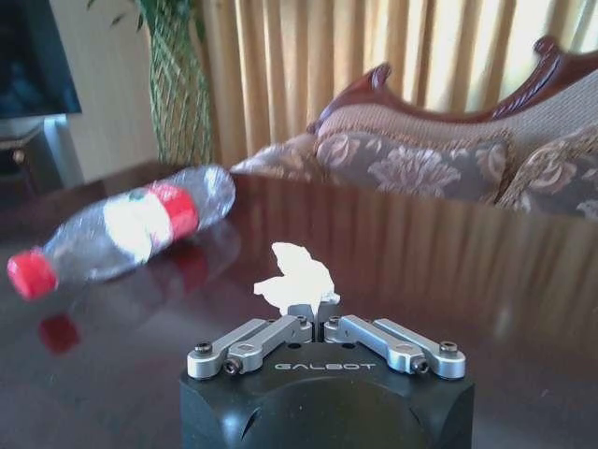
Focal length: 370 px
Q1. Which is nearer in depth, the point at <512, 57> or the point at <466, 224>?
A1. the point at <466, 224>

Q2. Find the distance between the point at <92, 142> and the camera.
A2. about 2.4 m

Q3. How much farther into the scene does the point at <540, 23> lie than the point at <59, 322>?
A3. about 1.3 m

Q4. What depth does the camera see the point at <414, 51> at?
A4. about 1.9 m

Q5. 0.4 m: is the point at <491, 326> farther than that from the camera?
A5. no

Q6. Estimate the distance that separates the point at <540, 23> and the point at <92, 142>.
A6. about 2.5 m

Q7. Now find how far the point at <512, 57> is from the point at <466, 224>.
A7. about 1.8 m

